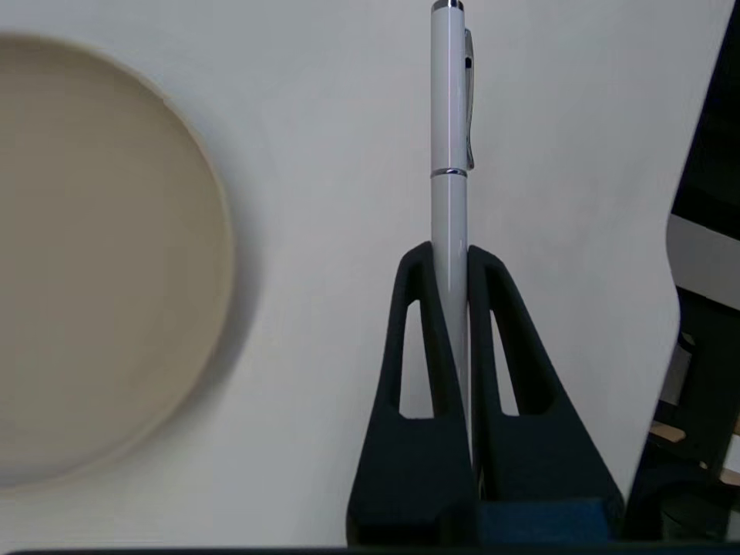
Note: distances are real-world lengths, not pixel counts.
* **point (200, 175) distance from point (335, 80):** 3 inches.
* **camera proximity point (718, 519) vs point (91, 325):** Point (718, 519).
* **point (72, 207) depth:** 10 inches.
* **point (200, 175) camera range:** 10 inches.
